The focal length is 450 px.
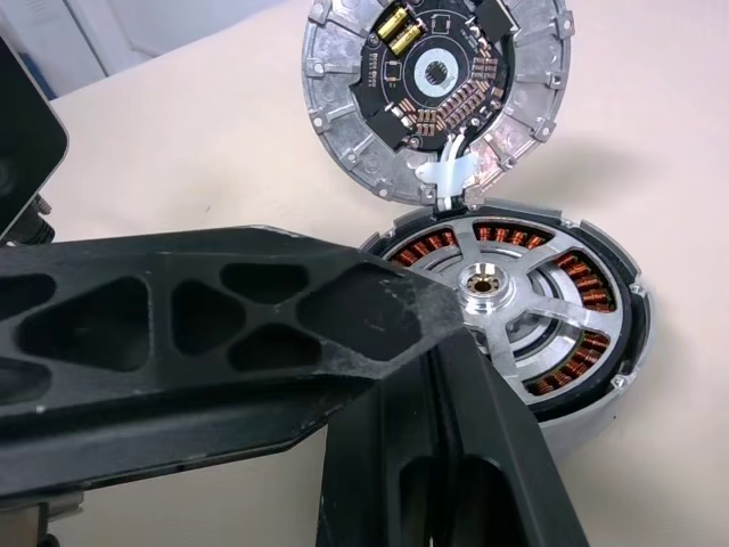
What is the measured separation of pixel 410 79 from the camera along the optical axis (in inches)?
5.95

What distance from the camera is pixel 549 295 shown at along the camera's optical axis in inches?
5.19

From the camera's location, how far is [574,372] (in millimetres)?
118

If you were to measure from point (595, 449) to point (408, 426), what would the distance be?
0.306 feet

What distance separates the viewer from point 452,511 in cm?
6.3

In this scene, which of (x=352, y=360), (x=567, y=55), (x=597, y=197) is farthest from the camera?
(x=597, y=197)

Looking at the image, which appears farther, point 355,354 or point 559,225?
point 559,225

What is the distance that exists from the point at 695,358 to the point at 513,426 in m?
0.114

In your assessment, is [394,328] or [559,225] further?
[559,225]

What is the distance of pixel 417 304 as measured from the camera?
6.4 centimetres

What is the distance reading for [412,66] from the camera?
0.491 ft

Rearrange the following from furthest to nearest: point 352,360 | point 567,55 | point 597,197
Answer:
1. point 597,197
2. point 567,55
3. point 352,360

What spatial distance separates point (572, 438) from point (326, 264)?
100mm

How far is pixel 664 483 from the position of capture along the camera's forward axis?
11.8 centimetres

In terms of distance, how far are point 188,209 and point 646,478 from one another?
0.752 ft

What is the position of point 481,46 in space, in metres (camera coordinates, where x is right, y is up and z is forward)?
(0.040, 0.074, 0.146)

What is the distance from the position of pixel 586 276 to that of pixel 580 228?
17mm

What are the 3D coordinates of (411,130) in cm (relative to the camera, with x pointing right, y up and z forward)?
(1.8, 5.0, 15.6)

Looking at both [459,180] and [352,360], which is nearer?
[352,360]

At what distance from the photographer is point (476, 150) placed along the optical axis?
156mm

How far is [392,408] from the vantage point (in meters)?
0.064

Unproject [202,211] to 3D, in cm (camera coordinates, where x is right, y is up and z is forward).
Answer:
(-8.4, 3.3, 24.1)

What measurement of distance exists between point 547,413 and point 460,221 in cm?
6.8
